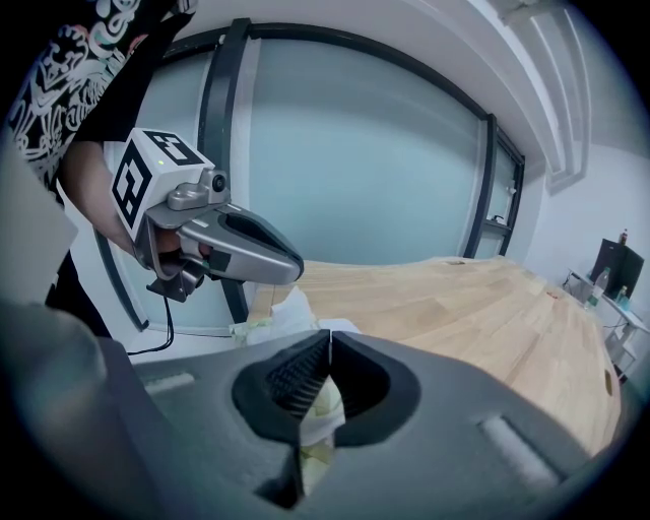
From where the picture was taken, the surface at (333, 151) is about 633 millimetres away.
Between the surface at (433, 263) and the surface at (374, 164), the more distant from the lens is the surface at (374, 164).
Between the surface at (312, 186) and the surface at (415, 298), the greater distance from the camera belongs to the surface at (312, 186).
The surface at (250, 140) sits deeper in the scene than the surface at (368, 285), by 193 millimetres.
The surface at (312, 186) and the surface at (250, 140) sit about 354 millimetres from each other.
